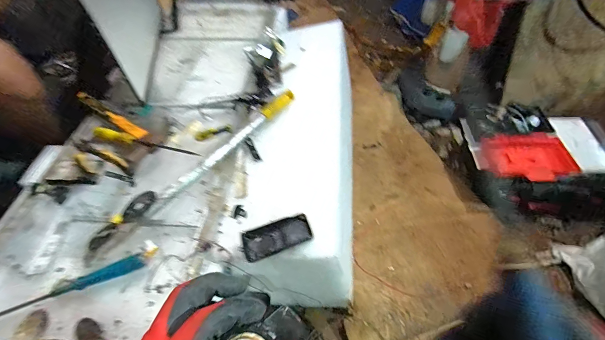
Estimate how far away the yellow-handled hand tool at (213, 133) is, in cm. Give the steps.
Edge pixels: (194, 138), (230, 127)
Real span parallel to the image plane ≈ 8.8 cm
Apparent span = √((230 − 194)² + (138 − 127)²) = 38 px
Focal length ≈ 300 px
Distance from the camera = focal length × real span ÷ apparent span = 300 × 8.8 ÷ 38 = 69.5 cm
